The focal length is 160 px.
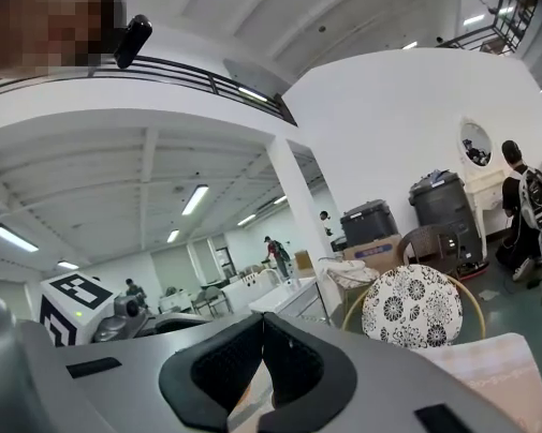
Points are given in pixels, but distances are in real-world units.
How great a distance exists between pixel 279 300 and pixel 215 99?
7.187 ft

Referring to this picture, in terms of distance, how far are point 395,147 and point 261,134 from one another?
1747mm

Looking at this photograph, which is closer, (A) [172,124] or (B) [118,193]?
(A) [172,124]

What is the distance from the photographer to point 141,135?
1342 millimetres

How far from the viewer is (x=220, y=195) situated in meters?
3.744

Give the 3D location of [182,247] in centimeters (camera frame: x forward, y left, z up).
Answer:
(490.7, 294.6, -98.1)

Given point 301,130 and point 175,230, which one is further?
point 175,230

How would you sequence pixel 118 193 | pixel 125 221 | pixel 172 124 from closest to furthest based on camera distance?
1. pixel 172 124
2. pixel 118 193
3. pixel 125 221

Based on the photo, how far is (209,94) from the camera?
1500 mm

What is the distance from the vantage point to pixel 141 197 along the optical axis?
2.094 meters

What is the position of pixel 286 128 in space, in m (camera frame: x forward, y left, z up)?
(2.364, -0.237, 1.357)

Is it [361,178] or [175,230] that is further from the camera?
[175,230]

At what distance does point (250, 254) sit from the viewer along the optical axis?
506.3 cm

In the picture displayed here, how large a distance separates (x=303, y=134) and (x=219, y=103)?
5.294 ft

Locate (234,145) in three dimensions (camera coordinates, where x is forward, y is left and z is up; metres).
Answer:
(2.290, 0.524, 1.062)

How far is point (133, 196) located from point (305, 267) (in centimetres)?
514.6

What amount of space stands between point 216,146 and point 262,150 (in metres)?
0.862

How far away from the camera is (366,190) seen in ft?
7.066

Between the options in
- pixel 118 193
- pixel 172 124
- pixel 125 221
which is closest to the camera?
pixel 172 124

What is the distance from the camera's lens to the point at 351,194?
7.605ft

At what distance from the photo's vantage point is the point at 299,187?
1954 millimetres

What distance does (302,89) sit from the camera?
2.563m

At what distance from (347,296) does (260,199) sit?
11.838ft
